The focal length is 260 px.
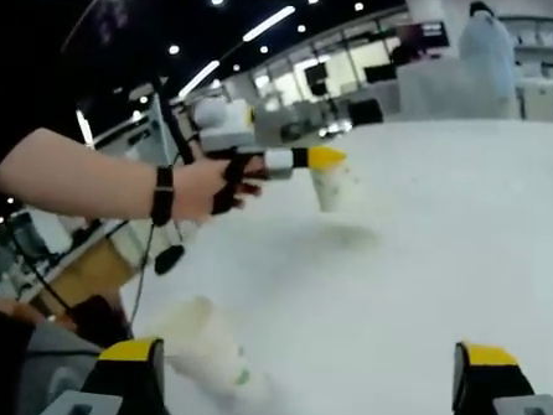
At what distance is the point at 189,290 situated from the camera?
454 millimetres

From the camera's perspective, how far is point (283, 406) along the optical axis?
7.71 inches

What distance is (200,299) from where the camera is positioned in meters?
0.23

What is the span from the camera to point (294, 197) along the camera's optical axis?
25.91 inches

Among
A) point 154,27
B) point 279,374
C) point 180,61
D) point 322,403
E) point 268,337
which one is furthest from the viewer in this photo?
point 180,61

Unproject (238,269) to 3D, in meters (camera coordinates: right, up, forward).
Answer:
(-0.068, -0.109, 0.456)

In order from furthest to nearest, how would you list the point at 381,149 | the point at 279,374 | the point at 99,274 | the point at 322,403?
the point at 99,274 → the point at 381,149 → the point at 279,374 → the point at 322,403

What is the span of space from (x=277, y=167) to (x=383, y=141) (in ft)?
2.20

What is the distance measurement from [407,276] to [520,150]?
0.53m

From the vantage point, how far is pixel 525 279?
18.7cm

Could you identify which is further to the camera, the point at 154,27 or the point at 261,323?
the point at 154,27

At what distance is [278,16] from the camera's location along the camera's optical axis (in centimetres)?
368.8

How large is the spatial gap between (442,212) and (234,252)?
15.42 inches

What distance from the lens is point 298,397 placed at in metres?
0.20

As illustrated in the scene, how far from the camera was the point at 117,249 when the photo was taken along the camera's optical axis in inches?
68.60

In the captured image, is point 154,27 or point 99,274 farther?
point 154,27

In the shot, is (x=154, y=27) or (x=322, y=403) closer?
(x=322, y=403)

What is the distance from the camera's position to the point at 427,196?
429mm

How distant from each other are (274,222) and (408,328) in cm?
38.8

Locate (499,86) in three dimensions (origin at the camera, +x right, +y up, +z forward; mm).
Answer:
(892, 541, 712)

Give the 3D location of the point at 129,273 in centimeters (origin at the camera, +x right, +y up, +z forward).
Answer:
(-113.3, -46.9, 174.0)

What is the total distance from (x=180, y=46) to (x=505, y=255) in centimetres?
507.5

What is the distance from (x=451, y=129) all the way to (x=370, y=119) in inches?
142.82
